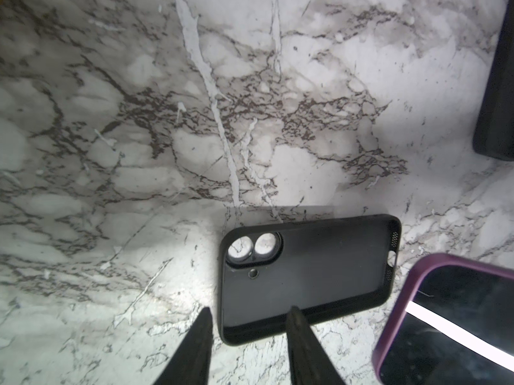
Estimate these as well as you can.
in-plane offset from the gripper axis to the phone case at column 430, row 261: 8 cm to the right / 2 cm up
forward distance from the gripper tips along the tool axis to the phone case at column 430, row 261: 1 cm
